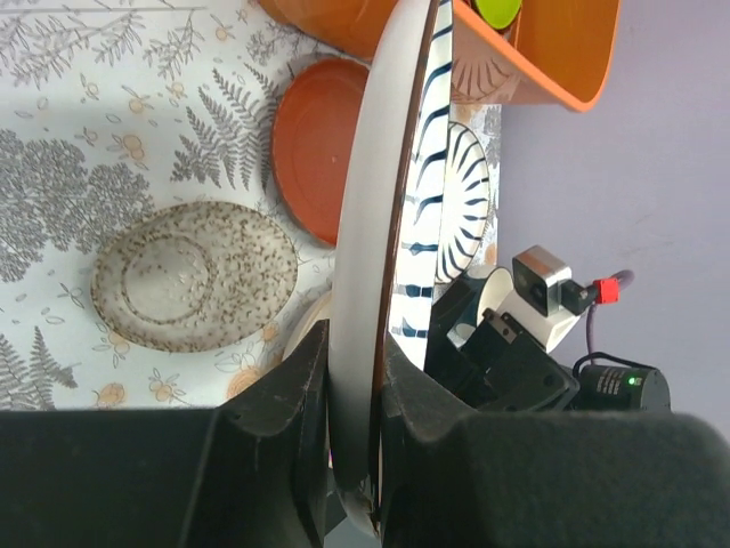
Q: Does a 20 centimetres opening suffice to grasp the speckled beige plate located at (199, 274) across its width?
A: yep
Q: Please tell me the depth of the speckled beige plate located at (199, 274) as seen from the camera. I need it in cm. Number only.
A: 34.2
